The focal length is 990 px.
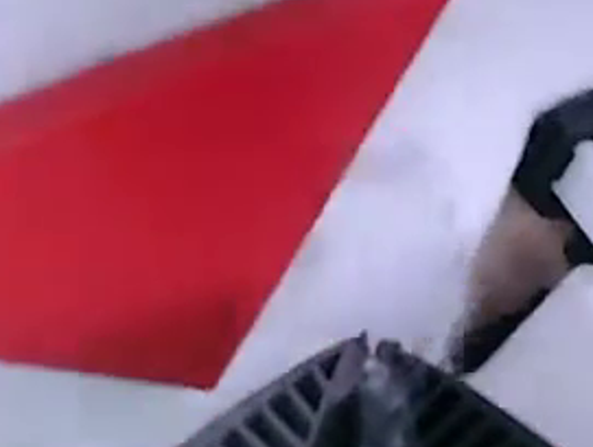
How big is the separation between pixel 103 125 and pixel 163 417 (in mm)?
63

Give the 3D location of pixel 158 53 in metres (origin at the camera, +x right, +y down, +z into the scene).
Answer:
(-0.016, -0.020, 0.118)

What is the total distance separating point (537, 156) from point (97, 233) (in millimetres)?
68

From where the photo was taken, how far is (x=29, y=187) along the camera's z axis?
0.120 meters

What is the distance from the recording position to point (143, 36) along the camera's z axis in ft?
0.385

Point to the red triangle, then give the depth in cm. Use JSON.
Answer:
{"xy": [103, 209], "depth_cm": 12.6}

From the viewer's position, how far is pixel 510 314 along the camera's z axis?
18.1 centimetres

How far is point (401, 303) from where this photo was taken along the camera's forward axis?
16.6 centimetres

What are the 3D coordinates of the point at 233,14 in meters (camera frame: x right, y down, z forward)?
(-0.007, -0.025, 0.119)

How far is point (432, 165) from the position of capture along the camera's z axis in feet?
0.479

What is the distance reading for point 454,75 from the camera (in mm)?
136

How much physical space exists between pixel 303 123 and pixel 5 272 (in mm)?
41

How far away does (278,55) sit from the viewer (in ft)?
0.389

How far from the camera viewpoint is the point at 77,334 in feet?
0.457

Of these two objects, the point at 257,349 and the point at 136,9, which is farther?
the point at 257,349

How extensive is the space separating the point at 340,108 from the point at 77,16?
0.111 feet

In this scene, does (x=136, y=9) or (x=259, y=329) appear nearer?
(x=136, y=9)

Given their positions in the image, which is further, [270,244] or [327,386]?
[270,244]
